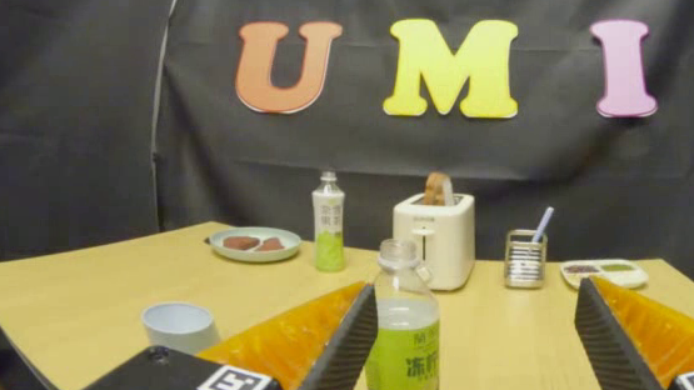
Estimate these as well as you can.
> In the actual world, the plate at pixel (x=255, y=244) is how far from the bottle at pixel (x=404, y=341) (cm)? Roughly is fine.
69
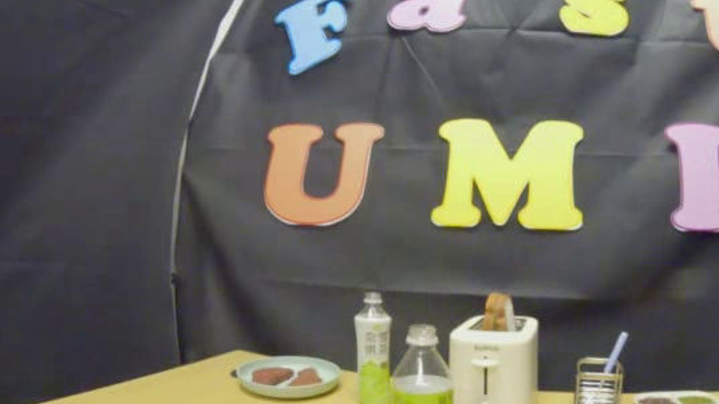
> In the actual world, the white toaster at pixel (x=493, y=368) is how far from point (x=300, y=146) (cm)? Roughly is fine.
82
